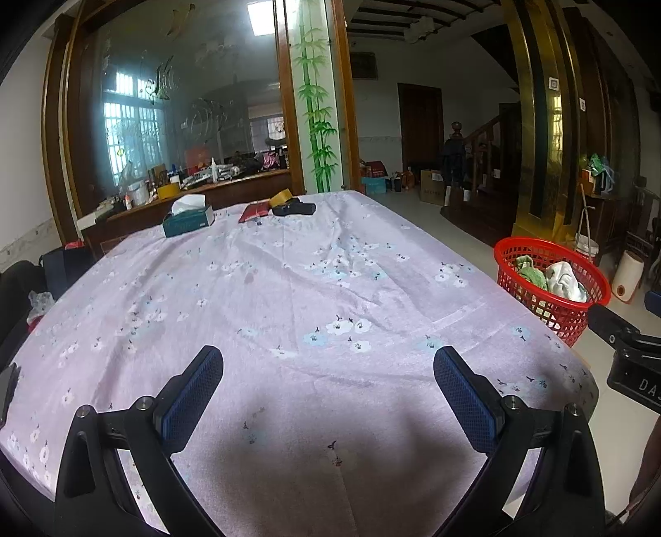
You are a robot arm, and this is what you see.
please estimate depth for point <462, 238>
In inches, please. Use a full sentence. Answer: The estimated depth of point <462, 238> from the camera is 91.1 inches.
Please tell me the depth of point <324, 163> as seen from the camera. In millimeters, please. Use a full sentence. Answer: The depth of point <324, 163> is 1143 millimeters.
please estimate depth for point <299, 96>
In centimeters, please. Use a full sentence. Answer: The z-distance from the camera to point <299, 96> is 96.2 centimeters.
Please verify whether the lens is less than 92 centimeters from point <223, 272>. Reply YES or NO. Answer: YES
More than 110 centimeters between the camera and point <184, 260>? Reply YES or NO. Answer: NO
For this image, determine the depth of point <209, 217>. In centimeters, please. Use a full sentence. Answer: The distance between the lens and point <209, 217> is 67.5 centimeters.
